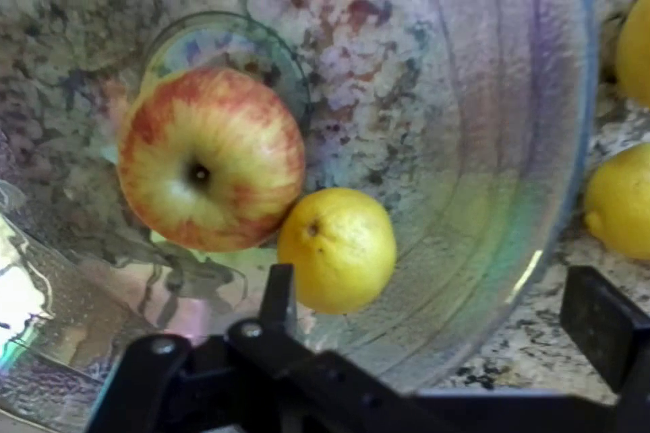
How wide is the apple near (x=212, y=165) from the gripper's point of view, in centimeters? 7.7 cm
